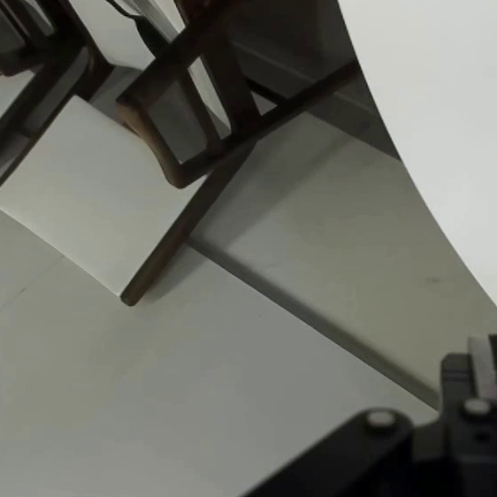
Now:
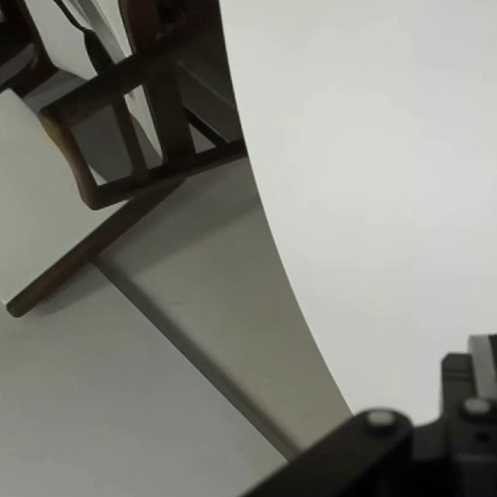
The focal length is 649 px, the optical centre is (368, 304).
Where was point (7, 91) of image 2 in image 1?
[74, 98]
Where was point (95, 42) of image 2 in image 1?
[148, 26]
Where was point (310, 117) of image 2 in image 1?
out of view
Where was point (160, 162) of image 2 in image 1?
[229, 131]
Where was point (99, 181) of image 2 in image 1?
[180, 159]
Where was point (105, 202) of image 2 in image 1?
[189, 179]
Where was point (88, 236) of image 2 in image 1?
[180, 215]
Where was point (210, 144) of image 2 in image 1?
[272, 104]
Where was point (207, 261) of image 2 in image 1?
[291, 220]
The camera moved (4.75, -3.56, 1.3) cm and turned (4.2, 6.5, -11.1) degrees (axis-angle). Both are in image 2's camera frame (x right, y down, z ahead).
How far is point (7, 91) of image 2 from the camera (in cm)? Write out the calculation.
Same point in image 1: (74, 98)
Lens distortion: small
Without the rotation = (74, 98) rotated by (-4.2, -6.5, 11.1) degrees = (32, 78)
Disparity in x = 32 - 7 = 25 px
Pixels from centre = 32 - 368 = -336 px
Depth = (focal length * move right - pixels from centre * move ahead) / disparity = (649 * 4.75 - (-336) * 1.3) / 25 = (3082.75 - (-436.8)) / 25 = 3519.55 / 25 = 140.8 cm
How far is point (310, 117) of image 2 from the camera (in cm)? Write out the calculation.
Same point in image 1: out of view, so can't triangulate
Estimated depth: about 32.5 cm
